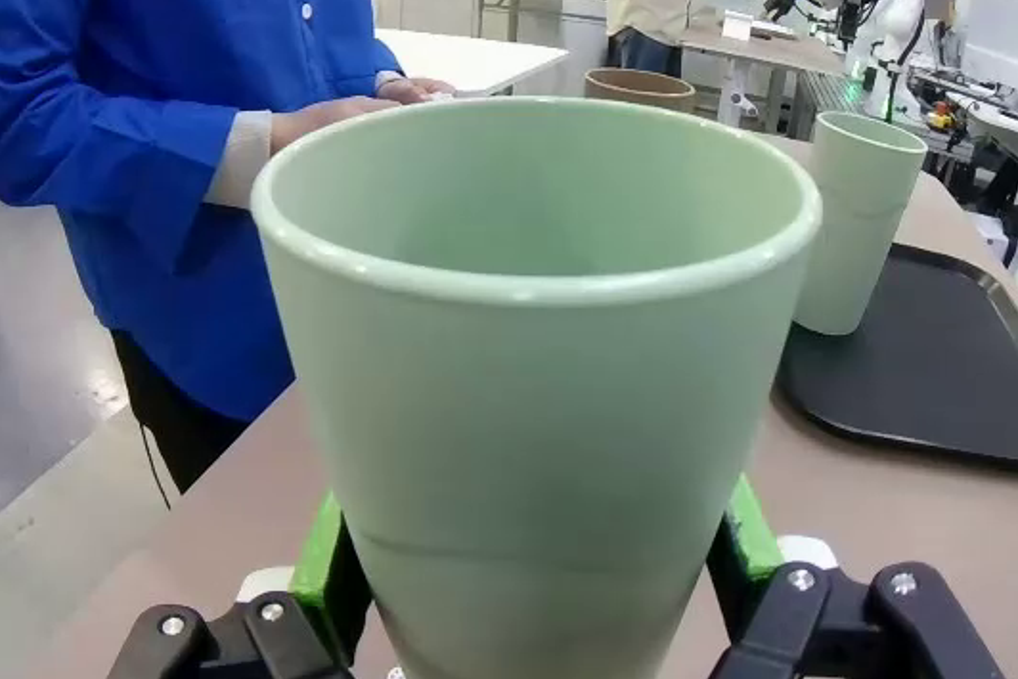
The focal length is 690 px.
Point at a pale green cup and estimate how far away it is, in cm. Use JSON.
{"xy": [536, 297], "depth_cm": 6.3}
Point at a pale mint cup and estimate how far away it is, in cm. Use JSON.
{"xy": [867, 159], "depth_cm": 44.1}
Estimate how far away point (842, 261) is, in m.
0.480
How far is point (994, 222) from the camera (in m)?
2.131
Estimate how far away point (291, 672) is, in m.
0.077
